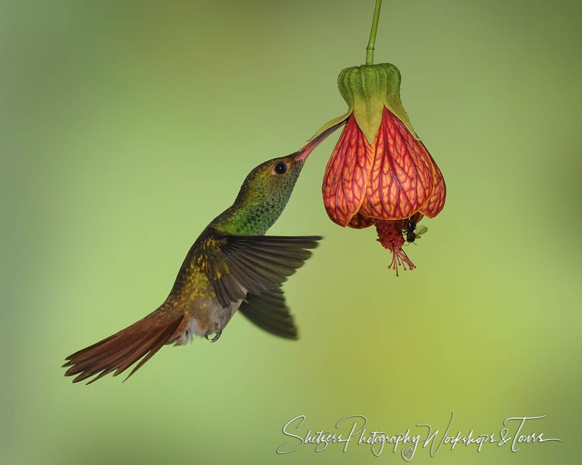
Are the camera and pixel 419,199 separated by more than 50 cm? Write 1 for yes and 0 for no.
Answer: 0
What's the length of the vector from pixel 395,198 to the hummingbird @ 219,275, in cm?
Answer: 5.9 cm
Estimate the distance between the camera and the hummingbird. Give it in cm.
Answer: 26.9 cm
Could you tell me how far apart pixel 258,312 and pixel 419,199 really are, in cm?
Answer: 8.9 cm
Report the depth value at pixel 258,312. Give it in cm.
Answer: 31.0 cm
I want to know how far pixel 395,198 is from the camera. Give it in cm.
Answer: 23.7 cm
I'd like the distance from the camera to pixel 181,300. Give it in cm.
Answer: 28.9 cm
